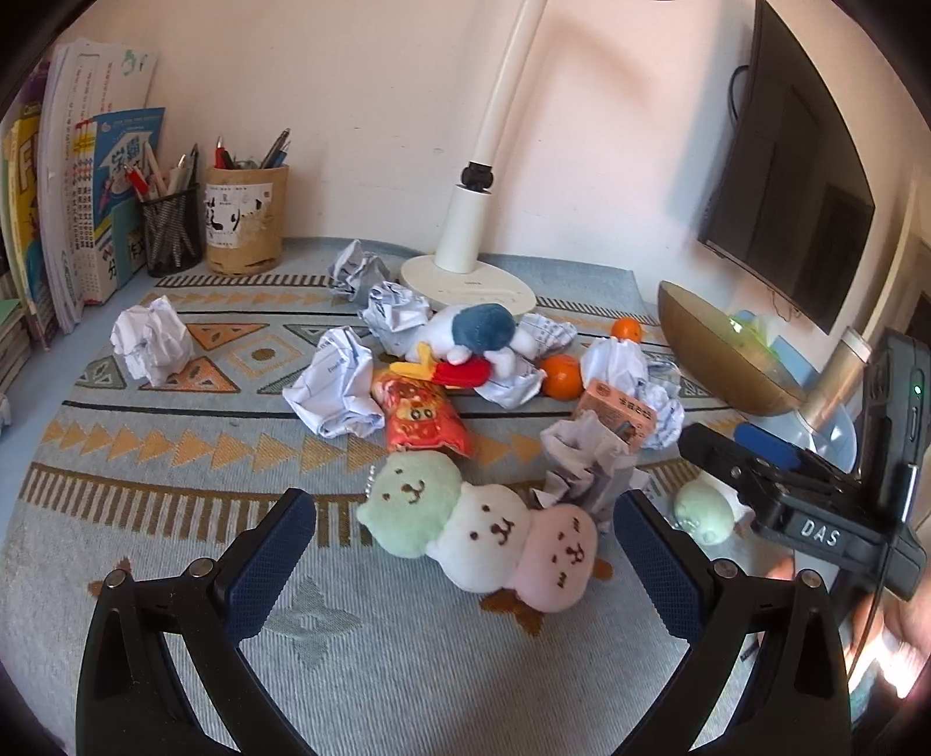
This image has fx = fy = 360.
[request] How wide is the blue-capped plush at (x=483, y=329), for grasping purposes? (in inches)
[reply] 1.5 in
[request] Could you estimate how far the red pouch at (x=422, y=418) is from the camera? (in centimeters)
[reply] 19.4 cm
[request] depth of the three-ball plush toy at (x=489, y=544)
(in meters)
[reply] 0.141 m
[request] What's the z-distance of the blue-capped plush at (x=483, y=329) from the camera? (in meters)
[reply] 0.209 m
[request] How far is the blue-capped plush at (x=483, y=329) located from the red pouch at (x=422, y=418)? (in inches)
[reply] 2.5 in
